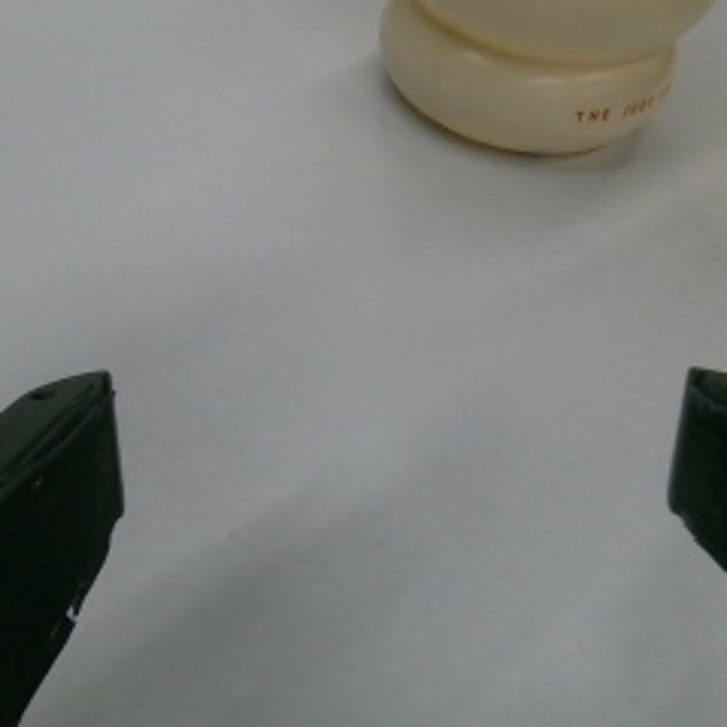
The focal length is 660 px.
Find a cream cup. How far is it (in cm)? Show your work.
Position in the image: (531, 92)
Opposite edges: (392, 78), (670, 78)
Size in the image = 670 − 392 = 278 px
Actual size ≈ 9.0 cm
Distance from the camera = focal length × actual size / size in the image = 660 × 9.0 / 278 = 21.4 cm
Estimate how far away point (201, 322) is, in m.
0.171
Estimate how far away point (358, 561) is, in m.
0.137
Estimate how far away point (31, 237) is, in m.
0.183
